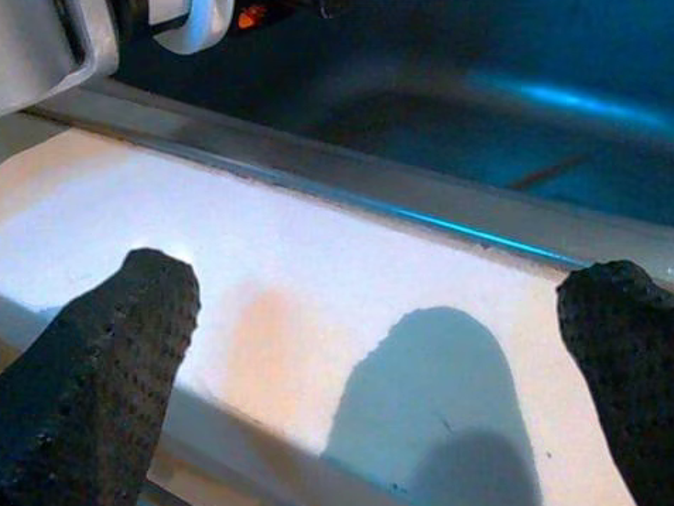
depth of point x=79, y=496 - 6.3 centimetres
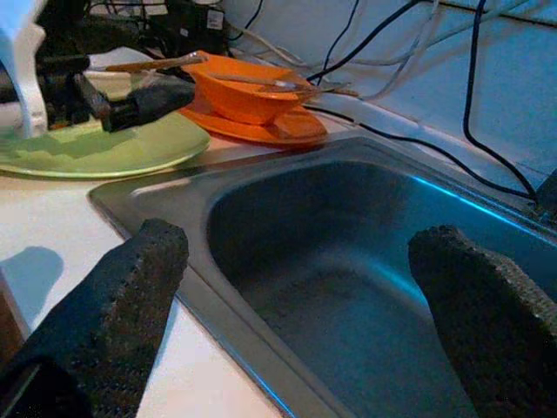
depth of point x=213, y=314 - 18.9 centimetres
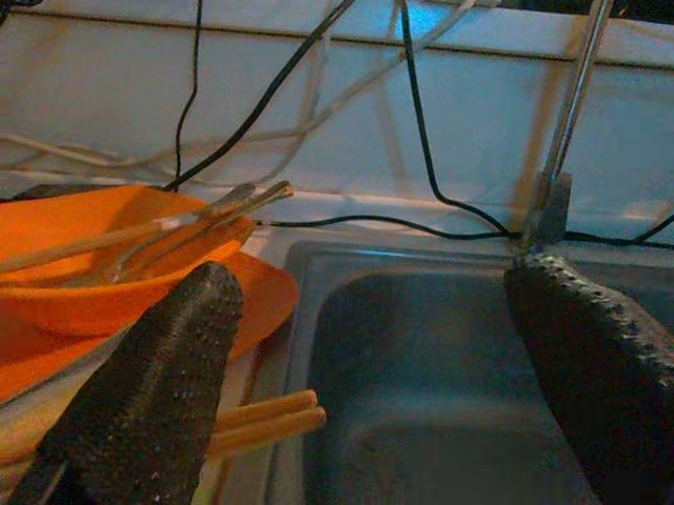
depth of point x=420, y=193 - 46.8 centimetres
